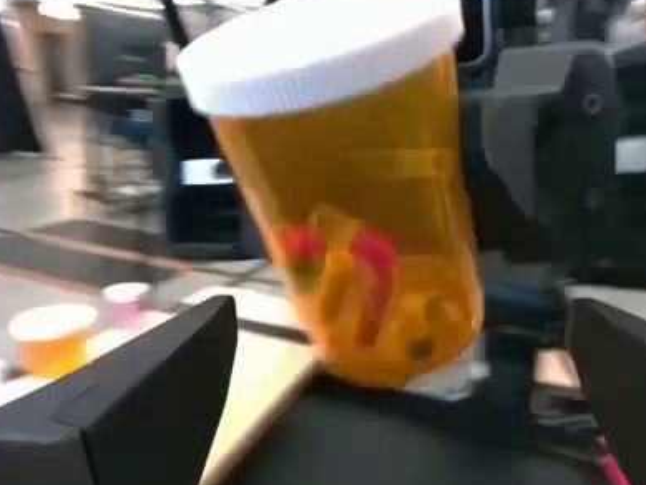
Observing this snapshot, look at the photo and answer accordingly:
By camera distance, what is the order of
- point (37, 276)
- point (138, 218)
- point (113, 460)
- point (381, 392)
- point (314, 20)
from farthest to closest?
point (138, 218) > point (37, 276) > point (381, 392) > point (314, 20) > point (113, 460)

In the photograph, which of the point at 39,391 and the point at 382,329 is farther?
the point at 382,329

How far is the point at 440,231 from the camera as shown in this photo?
94 millimetres

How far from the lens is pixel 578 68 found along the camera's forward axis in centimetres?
13.3

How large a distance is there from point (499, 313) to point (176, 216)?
0.993 feet

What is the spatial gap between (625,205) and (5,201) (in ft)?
15.503

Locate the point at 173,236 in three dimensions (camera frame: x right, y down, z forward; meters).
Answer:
(-0.053, -0.002, 0.195)

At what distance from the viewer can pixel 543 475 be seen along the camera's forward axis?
402 millimetres

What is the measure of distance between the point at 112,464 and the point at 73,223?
4.062 metres

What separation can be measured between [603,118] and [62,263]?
328.2 cm

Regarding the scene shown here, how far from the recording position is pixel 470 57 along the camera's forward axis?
6.92 inches

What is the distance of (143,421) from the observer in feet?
0.235

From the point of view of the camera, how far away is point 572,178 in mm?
135

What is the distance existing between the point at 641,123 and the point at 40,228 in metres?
3.969

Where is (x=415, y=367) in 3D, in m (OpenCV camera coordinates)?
(0.018, 0.024, 0.103)

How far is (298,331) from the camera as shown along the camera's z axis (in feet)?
1.960

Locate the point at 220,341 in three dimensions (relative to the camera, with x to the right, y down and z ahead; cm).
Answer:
(-1.8, 1.7, 9.7)

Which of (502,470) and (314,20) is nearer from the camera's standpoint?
(314,20)

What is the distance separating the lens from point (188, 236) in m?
0.197

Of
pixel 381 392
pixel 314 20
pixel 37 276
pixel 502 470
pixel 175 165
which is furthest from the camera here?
pixel 37 276

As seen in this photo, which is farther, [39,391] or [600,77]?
[600,77]

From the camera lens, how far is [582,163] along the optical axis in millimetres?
134

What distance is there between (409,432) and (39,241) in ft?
11.231
